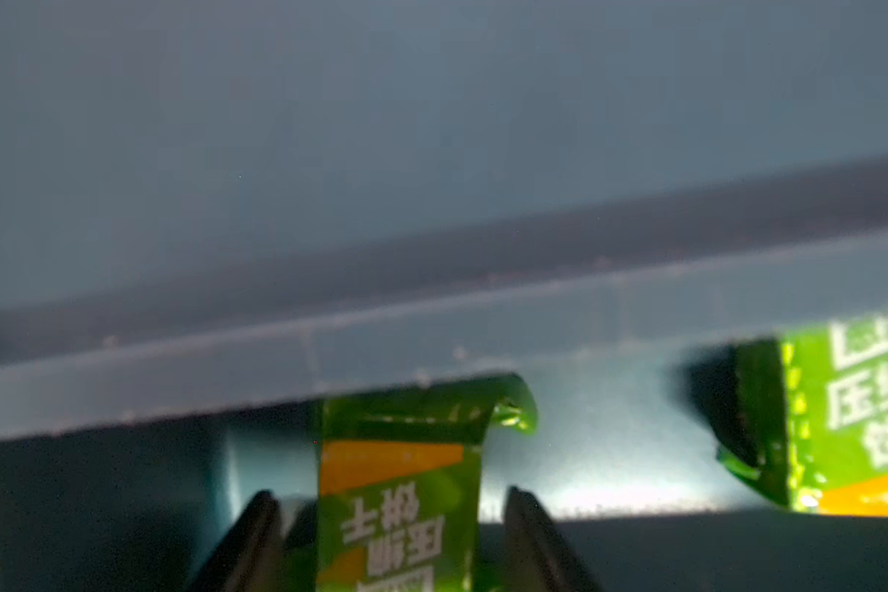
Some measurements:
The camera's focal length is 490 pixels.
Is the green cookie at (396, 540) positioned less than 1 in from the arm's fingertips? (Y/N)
Y
